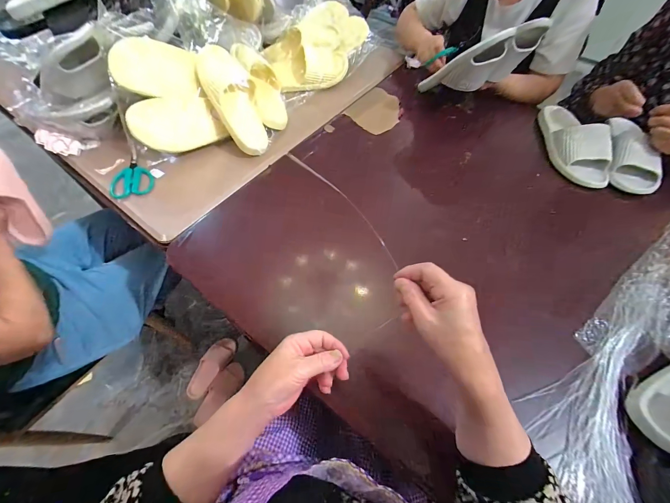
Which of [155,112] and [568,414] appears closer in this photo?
[568,414]

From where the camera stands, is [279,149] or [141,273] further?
[141,273]

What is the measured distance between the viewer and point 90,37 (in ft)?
1.799

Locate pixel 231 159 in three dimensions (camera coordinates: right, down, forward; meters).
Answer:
(-0.255, -0.227, 0.702)

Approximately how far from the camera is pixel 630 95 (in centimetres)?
69.2

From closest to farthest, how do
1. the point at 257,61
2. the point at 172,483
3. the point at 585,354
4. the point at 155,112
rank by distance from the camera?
the point at 172,483
the point at 585,354
the point at 155,112
the point at 257,61

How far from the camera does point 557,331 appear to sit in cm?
51.4

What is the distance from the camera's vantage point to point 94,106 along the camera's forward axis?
614mm

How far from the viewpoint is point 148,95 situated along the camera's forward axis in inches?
23.61

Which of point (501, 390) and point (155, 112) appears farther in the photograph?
point (155, 112)

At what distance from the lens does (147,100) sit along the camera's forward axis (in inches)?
23.63

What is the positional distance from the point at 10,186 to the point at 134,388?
89.0 cm

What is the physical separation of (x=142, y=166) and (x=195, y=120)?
156 mm

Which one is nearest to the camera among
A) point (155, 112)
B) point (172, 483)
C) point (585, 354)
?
point (172, 483)

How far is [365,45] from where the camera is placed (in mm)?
879

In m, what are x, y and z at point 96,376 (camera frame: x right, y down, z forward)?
(-0.934, 0.487, 1.116)

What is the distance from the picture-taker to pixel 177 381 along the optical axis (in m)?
1.127

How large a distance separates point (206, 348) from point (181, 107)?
954 mm

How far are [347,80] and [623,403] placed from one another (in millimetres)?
991

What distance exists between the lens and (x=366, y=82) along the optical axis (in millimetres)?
915

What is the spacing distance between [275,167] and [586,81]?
3.357 feet

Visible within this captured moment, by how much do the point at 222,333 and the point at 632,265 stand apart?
1.297 metres

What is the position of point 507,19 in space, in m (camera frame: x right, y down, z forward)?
(0.485, -0.650, 0.800)
